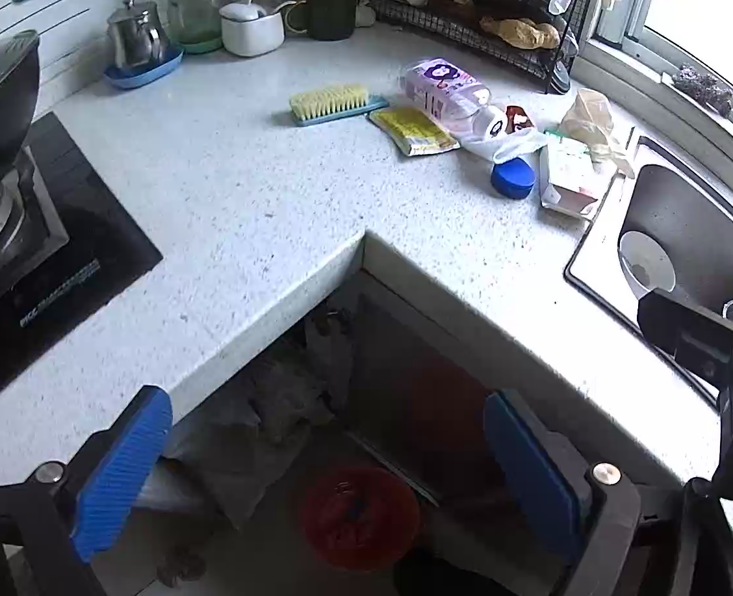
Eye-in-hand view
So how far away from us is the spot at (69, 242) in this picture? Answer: about 27.6 centimeters
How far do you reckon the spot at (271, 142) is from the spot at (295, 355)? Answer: about 41.8 centimeters
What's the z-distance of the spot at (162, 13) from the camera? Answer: about 44.7 centimeters
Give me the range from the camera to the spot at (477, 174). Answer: about 36.6 centimeters
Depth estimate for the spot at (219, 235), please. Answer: about 30.1 centimeters
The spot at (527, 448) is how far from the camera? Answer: about 8.6 centimeters
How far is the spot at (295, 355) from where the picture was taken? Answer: about 69.5 centimeters
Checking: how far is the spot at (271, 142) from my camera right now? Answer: about 37.0 centimeters
